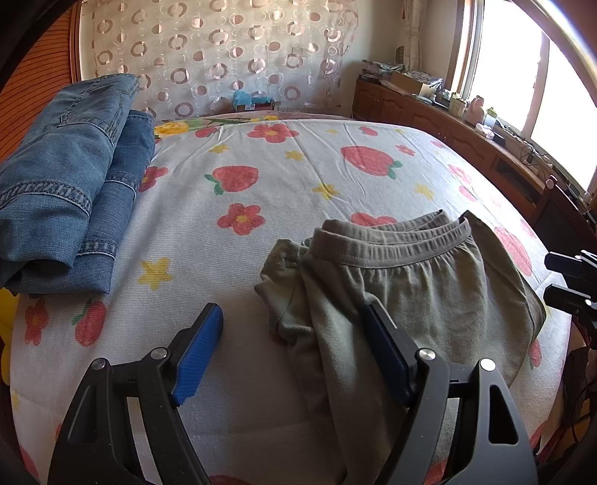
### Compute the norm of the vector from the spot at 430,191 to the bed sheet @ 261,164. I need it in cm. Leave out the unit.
20.7

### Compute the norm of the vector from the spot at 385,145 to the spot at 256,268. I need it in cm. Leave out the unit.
29.9

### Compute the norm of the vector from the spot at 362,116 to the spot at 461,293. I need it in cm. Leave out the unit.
231.1

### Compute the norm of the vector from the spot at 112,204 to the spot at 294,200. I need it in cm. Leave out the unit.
15.9

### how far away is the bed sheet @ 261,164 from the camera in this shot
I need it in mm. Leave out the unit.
240

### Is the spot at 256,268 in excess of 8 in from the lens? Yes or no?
No

